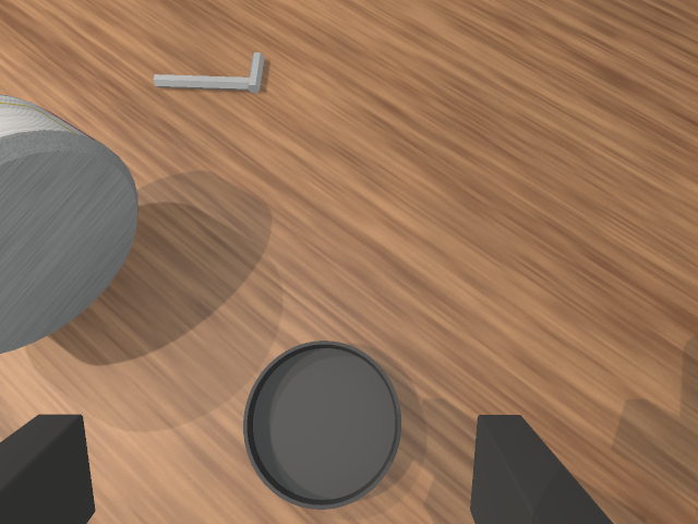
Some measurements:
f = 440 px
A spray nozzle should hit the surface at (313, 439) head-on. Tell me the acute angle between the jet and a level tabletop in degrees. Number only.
90
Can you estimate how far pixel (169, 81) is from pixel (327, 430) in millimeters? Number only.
181
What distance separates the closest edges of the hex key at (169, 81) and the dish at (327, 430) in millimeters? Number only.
130
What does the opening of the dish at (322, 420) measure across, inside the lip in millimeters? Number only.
54
